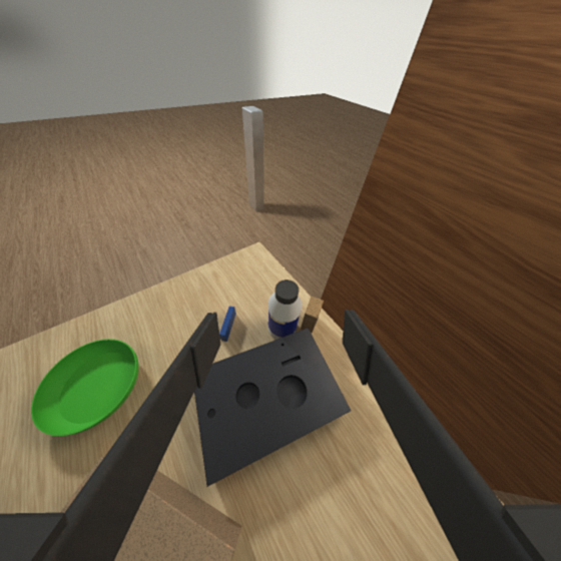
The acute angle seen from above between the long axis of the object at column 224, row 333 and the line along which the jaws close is 81°.
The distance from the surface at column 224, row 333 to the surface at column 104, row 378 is 6.5 inches.
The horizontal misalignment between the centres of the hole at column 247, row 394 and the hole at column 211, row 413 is 1.7 inches.
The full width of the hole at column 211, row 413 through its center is 0.4 inches.
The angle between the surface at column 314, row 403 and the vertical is 90°.
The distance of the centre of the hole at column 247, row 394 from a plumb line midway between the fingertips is 1.2 inches.
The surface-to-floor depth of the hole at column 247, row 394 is 0.5 inches.
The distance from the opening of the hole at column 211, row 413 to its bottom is 0.2 inches.
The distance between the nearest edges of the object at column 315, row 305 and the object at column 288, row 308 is 0.3 inches.
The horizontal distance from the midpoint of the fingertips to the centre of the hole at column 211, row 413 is 2.9 inches.
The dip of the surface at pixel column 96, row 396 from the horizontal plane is 0°.
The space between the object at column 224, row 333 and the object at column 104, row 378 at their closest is 4.2 inches.
